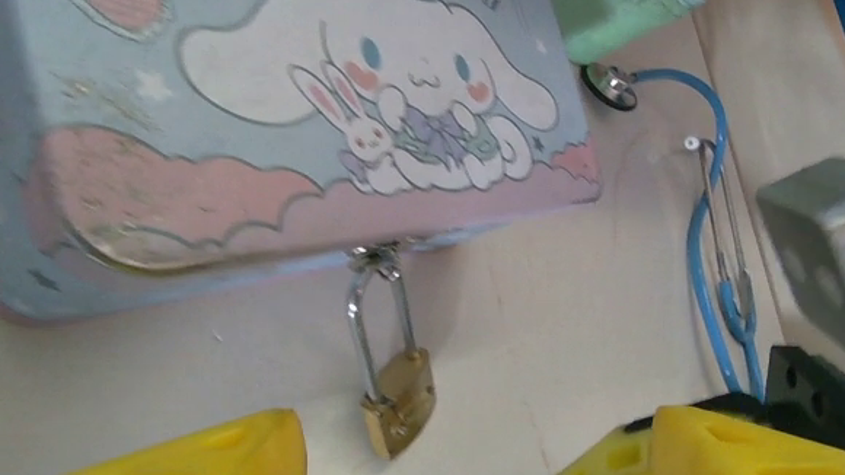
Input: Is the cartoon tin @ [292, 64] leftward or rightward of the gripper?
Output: left
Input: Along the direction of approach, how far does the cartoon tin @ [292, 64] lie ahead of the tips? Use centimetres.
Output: 5.5cm
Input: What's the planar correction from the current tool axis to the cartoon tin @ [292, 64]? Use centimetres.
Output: left 3.9cm, up 5.0cm
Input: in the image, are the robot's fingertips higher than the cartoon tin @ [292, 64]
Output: no
